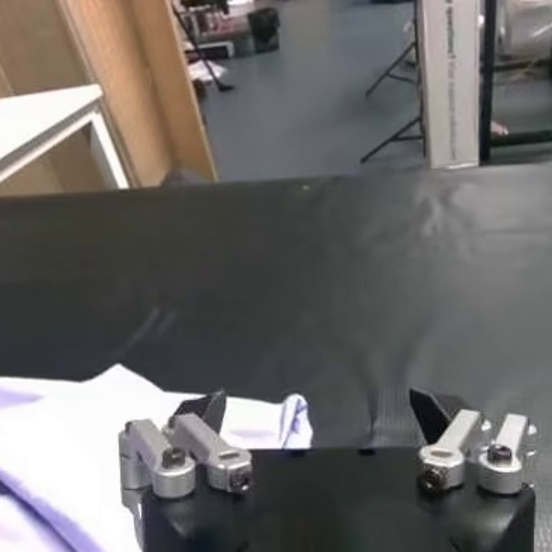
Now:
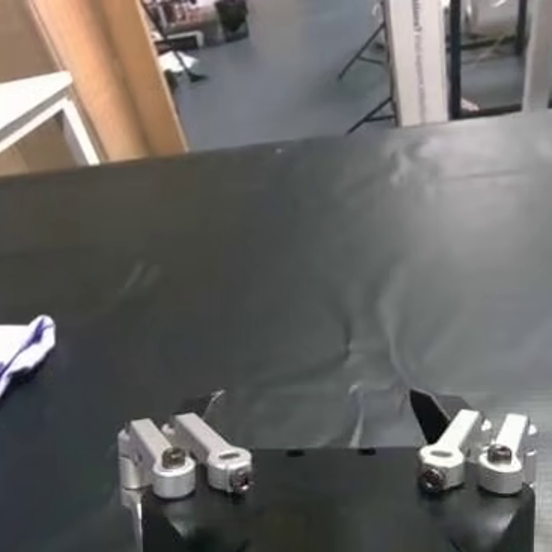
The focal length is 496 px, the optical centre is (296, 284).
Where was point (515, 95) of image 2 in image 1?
[547, 121]
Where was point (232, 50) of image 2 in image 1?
[262, 61]
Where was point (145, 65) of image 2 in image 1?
[174, 75]
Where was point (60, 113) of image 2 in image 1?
[88, 125]
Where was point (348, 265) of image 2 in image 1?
[374, 323]
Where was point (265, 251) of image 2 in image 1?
[288, 300]
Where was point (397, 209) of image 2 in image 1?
[428, 262]
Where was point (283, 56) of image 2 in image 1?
[312, 70]
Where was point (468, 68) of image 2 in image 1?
[500, 90]
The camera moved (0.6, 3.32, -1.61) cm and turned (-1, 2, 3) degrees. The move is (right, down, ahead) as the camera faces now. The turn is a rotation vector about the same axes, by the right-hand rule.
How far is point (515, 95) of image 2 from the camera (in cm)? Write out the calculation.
Match in image 1: (547, 121)
Lens distortion: small
Corrected for the turn = (547, 121) rotated by (1, -2, -3) degrees = (518, 102)
Shift in y = 102 − 95 = 7 px, too small to triangulate
Depth ≈ 246.8 cm
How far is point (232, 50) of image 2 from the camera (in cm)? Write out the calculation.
Match in image 1: (262, 61)
Lens distortion: small
Corrected for the turn = (262, 61) rotated by (1, -2, -3) degrees = (232, 52)
Shift in y = 52 − 50 = 2 px, too small to triangulate
Depth ≈ 438.1 cm
